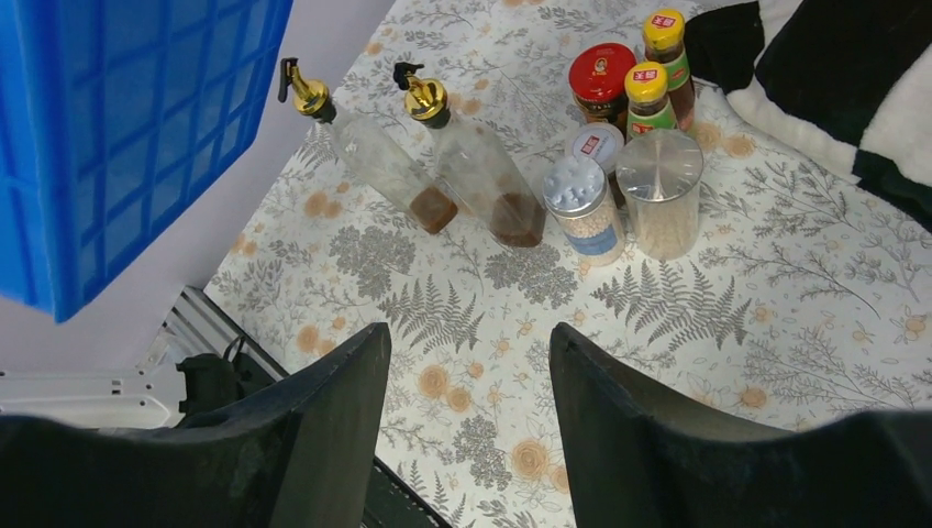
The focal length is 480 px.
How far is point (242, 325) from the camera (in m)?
0.744
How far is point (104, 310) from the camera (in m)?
0.741
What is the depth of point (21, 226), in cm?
18.4
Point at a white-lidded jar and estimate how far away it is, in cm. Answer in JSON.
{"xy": [577, 198], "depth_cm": 41.9}
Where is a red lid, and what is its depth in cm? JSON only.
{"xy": [603, 63], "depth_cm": 46.9}
